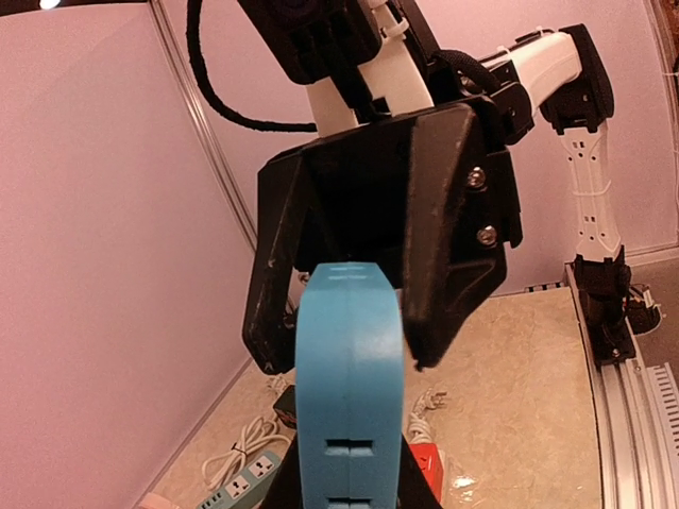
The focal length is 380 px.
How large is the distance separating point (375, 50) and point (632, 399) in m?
0.536

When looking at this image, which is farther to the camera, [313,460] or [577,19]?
[577,19]

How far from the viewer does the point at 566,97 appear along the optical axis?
368 millimetres

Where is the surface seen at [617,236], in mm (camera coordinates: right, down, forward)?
(393, -26, 429)

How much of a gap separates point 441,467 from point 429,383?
0.670 feet

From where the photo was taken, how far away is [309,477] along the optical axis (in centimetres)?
5.9

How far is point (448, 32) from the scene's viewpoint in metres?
0.596

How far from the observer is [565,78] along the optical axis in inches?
12.16

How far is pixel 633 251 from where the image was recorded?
0.629 metres

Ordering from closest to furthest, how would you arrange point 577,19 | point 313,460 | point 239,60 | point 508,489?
point 313,460 < point 508,489 < point 577,19 < point 239,60

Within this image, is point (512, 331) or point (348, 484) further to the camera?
point (512, 331)

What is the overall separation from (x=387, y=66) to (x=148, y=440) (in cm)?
74.4

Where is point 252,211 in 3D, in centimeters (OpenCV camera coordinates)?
(-22.9, -11.2, 96.6)

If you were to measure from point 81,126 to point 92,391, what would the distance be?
0.498m

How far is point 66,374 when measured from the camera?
0.496m

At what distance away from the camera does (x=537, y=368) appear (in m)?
0.514

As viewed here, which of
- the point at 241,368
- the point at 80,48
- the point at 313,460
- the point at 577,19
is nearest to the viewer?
the point at 313,460

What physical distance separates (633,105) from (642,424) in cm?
55.9

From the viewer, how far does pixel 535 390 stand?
479mm

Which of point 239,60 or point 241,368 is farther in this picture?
point 241,368

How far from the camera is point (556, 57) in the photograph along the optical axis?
11.62 inches

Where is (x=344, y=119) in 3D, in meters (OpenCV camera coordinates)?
(0.002, -0.055, 0.148)
